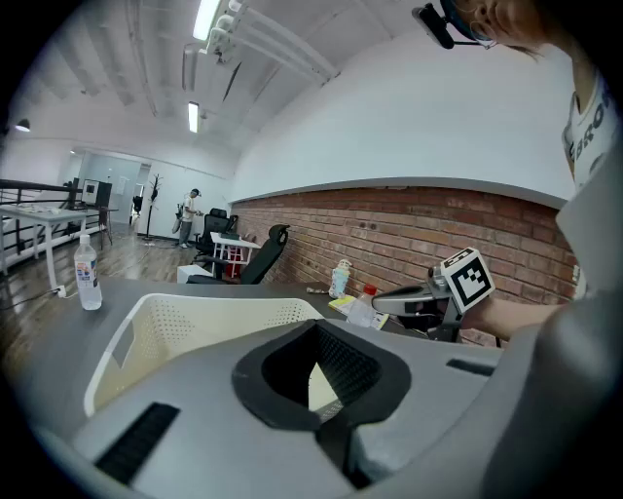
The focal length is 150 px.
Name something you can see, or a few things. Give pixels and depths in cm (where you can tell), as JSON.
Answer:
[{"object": "bottle", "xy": [363, 306]}, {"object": "box", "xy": [196, 317], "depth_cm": 24.2}]

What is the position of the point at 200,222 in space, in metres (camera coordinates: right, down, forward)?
(-3.217, -0.712, 3.591)

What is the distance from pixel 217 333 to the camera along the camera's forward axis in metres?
0.27

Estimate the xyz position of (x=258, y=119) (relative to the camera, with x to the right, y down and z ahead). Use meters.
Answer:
(-1.114, -2.645, 2.366)

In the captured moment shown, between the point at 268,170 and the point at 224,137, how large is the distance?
10.256 ft

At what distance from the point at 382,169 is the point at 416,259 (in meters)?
0.48

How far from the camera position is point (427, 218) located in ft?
1.95

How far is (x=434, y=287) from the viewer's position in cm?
19.5

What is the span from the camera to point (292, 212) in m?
1.45

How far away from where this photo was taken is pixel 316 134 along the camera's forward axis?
1098mm

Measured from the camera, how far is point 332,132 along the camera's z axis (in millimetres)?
958

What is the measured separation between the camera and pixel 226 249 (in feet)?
6.50

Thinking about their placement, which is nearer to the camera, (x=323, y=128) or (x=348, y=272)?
(x=348, y=272)

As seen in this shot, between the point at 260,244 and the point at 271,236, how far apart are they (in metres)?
0.76

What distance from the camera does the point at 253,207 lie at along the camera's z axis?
240.7 centimetres

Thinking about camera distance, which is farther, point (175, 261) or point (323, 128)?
point (175, 261)

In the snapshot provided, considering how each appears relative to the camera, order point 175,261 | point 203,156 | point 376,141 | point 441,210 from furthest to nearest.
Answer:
point 203,156, point 175,261, point 376,141, point 441,210

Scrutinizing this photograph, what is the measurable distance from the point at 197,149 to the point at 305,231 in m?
4.63
